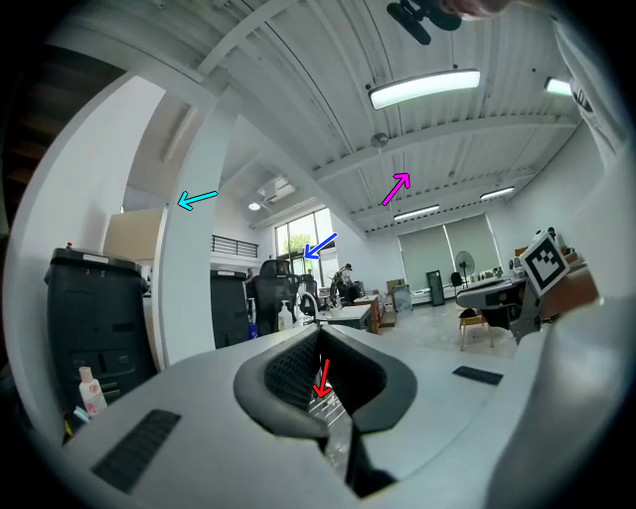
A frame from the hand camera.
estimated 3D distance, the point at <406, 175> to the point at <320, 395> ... 3.54 m
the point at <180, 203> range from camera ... 0.53 m
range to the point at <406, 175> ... 2.47 m
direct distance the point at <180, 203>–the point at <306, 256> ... 6.28 m
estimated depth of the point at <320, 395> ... 1.01 m
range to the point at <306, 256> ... 6.80 m
